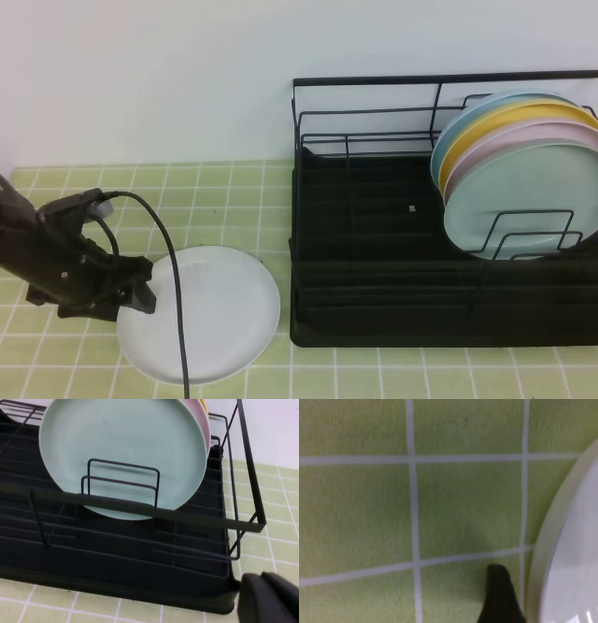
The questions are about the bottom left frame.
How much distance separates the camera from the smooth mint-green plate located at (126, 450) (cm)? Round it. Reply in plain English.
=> Along the camera's viewing axis, the smooth mint-green plate located at (126, 450) is 32cm out.
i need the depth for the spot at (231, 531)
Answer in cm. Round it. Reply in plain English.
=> The depth of the spot at (231, 531) is 41cm.
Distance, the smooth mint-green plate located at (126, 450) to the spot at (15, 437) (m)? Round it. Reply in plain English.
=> The distance of the smooth mint-green plate located at (126, 450) from the spot at (15, 437) is about 0.25m.
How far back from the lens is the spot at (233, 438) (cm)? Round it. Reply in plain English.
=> Along the camera's viewing axis, the spot at (233, 438) is 52cm out.
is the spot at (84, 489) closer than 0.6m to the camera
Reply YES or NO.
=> YES
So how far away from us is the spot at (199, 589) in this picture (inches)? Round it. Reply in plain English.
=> The range from the camera to the spot at (199, 589) is 13in.
